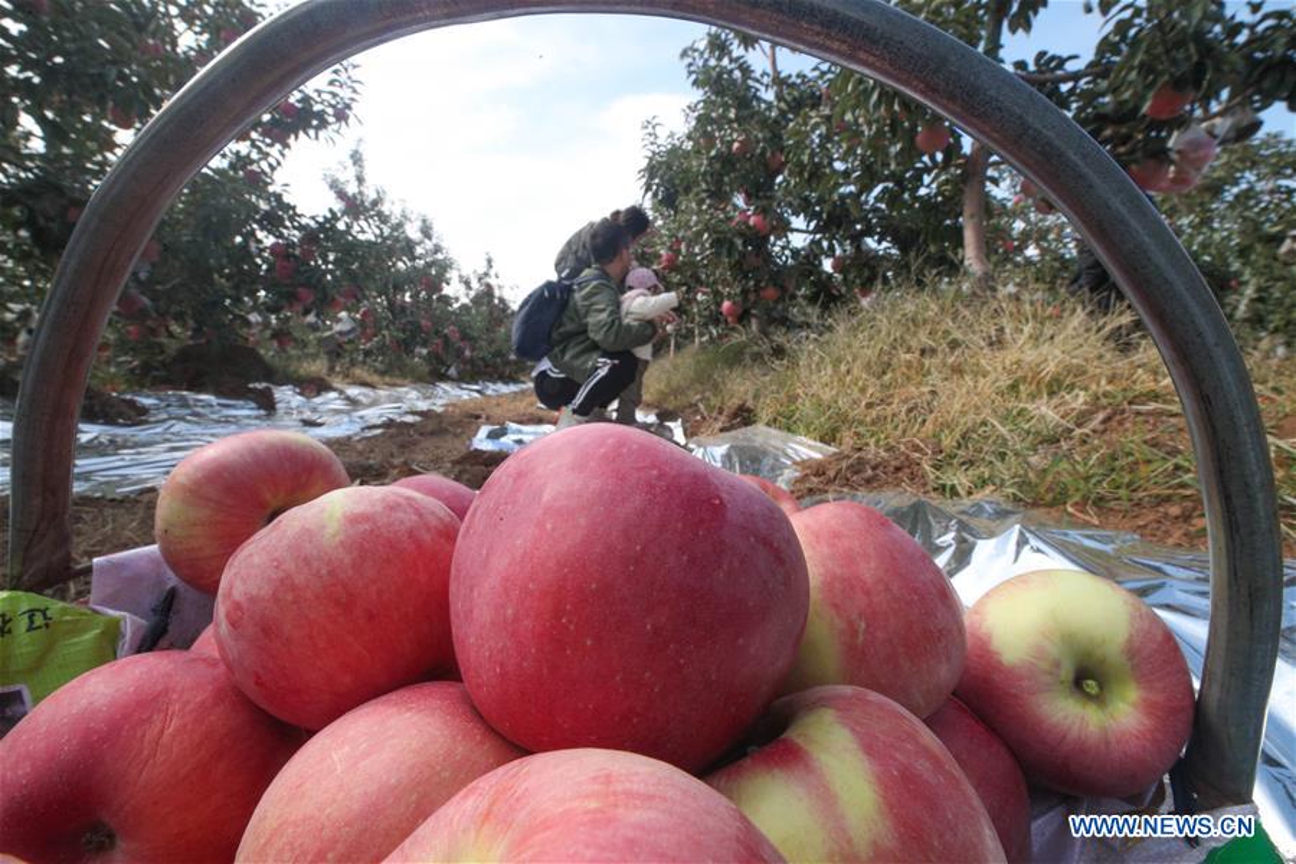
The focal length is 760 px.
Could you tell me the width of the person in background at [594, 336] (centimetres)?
45.6 centimetres, roughly.

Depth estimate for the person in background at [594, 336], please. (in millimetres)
That's 3469 millimetres.

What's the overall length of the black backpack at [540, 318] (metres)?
I'd say 0.415 metres.

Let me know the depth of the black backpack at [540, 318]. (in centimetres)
362.3 centimetres, roughly.

